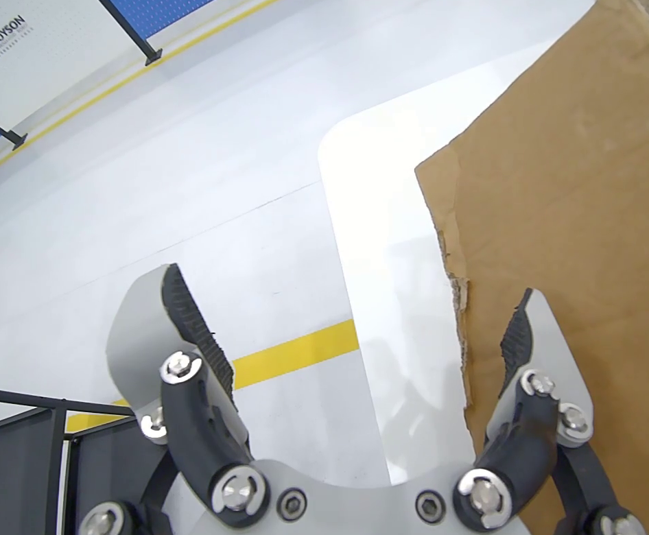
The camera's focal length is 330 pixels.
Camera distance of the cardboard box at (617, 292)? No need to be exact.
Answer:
about 10 centimetres
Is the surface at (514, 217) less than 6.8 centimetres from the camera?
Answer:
no
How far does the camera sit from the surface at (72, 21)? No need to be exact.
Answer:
about 225 centimetres
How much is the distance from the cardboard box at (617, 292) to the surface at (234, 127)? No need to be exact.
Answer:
about 180 centimetres
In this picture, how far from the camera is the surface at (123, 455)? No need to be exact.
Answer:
about 95 centimetres
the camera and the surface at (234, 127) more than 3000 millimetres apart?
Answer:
no
